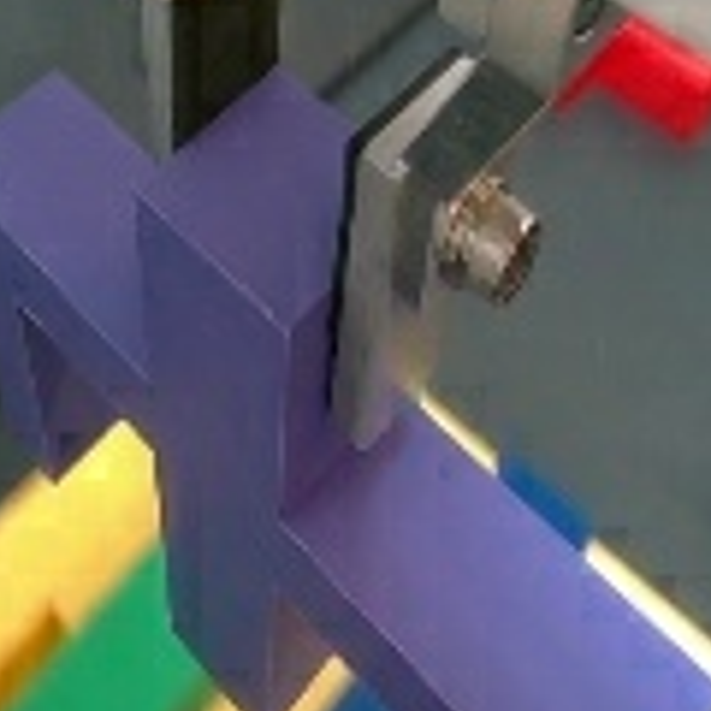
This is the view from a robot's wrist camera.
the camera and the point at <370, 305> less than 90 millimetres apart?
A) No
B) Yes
A
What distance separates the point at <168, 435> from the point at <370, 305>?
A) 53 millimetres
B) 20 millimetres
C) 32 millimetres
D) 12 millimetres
A
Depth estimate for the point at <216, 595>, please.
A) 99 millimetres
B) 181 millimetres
B
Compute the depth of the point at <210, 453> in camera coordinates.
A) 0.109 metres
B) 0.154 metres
B
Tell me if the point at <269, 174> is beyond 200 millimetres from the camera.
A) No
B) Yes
A
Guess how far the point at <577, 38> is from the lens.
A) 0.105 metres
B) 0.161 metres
A
